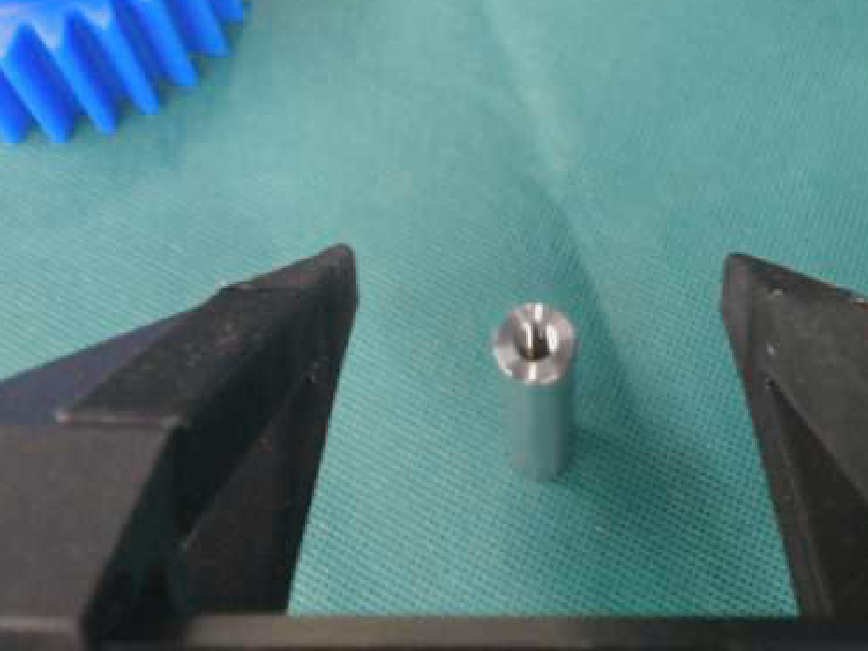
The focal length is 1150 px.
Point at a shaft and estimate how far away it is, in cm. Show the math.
Pixel: (535, 392)
Opposite edges: (503, 392), (572, 392)
Size in the image = 572 - 503 = 69 px
Actual size ≈ 1.0 cm
Distance from the camera = focal length * actual size / size in the image = 1150 * 1.0 / 69 = 16.7 cm
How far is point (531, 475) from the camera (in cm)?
19.8
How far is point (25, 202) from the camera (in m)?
0.226
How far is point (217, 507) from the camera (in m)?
0.122
